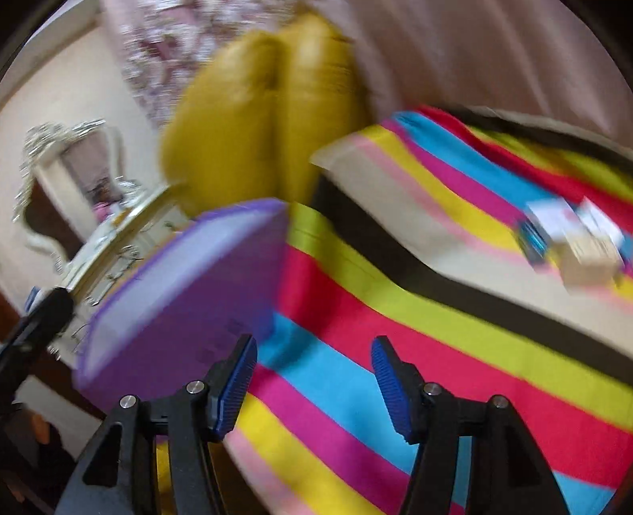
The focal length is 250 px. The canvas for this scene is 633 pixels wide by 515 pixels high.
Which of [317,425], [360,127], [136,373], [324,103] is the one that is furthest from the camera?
[360,127]

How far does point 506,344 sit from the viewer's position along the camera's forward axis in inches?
7.23

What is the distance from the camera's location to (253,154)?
316mm

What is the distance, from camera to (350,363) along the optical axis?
246 millimetres

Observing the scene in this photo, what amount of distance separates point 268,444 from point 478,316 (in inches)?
10.48

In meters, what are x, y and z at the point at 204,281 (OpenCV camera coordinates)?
(-0.095, 0.020, 0.193)

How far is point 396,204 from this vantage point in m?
0.281

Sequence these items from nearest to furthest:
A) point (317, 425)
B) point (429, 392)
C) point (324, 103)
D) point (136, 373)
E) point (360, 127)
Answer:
1. point (429, 392)
2. point (136, 373)
3. point (317, 425)
4. point (324, 103)
5. point (360, 127)

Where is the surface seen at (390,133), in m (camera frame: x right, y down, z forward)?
(0.098, -0.167, 0.290)

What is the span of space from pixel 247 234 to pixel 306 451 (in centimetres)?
22.0

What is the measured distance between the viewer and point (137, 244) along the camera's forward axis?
83.4 cm

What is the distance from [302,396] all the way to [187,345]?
134 millimetres

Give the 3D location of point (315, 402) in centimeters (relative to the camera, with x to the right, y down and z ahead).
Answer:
(-0.1, 15.1, 22.5)

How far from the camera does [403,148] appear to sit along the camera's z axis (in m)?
0.296

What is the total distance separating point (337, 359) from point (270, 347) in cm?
7.5

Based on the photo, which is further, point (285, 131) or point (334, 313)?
point (285, 131)

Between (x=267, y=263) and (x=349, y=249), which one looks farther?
(x=349, y=249)

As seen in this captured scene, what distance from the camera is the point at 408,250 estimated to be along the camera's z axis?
28.8cm

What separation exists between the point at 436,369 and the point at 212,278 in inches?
8.97

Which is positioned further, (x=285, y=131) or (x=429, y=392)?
(x=285, y=131)

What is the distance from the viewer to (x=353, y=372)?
0.238 m

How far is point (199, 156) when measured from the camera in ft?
1.173

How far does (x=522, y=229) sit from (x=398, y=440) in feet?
0.983
